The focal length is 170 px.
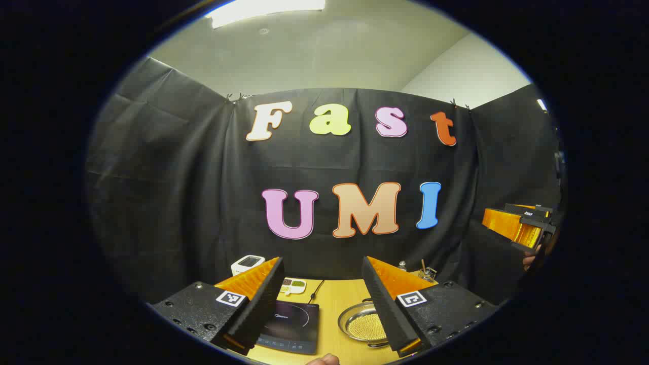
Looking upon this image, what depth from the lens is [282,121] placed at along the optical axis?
838 millimetres

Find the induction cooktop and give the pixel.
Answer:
[290,326]

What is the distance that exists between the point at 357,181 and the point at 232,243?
0.806 m

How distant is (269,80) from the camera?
4.491ft

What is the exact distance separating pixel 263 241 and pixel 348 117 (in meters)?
0.889

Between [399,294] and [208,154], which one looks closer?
[399,294]

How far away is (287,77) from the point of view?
1.373m

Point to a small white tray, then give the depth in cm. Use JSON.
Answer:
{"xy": [293, 286], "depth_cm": 67.3}

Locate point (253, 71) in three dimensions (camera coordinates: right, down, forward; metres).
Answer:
(-0.796, -1.464, 1.234)

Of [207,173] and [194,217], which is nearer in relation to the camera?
[194,217]

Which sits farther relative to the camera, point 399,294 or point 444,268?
point 444,268

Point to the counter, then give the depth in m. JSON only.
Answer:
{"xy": [340, 303], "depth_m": 0.537}

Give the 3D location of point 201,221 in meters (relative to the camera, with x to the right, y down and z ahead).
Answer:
(-0.683, 0.220, 0.688)

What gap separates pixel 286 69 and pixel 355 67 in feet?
2.487

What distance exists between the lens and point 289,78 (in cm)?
138.3

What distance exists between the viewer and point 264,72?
4.153ft

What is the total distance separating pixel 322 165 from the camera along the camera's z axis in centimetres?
79.1

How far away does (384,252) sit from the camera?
755 mm

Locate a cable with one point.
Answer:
(314, 293)

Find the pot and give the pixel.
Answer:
(364,324)

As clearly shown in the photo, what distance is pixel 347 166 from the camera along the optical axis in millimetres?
779

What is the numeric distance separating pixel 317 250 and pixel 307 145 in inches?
24.08
